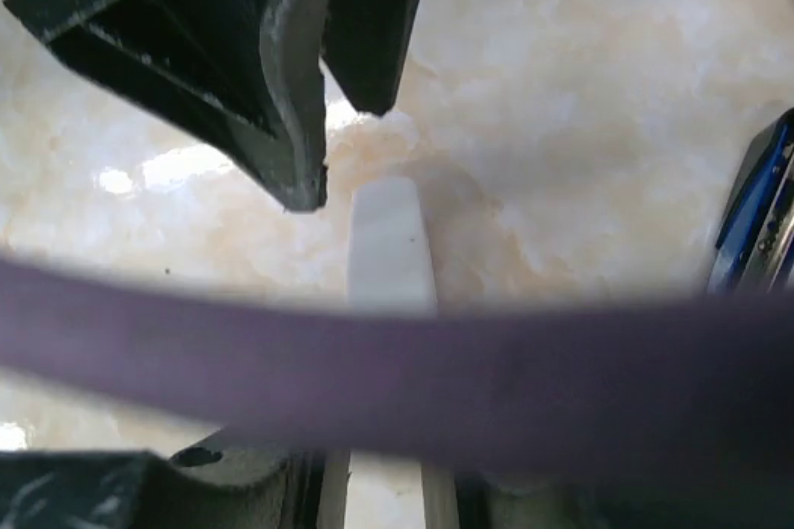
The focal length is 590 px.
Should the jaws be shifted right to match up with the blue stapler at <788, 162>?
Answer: yes
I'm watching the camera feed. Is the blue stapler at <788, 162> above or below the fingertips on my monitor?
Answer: above
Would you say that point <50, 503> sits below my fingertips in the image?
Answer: yes
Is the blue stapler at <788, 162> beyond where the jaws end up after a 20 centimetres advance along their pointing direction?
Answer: no
